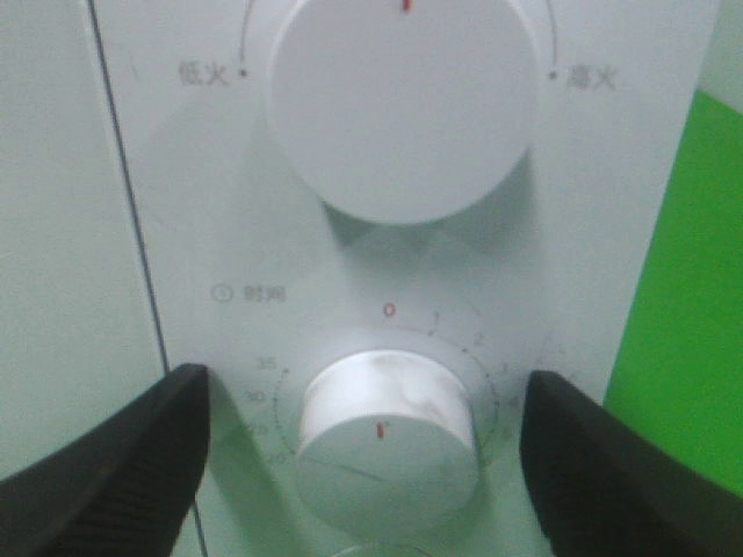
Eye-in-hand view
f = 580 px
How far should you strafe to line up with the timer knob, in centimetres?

right by 0.3 centimetres

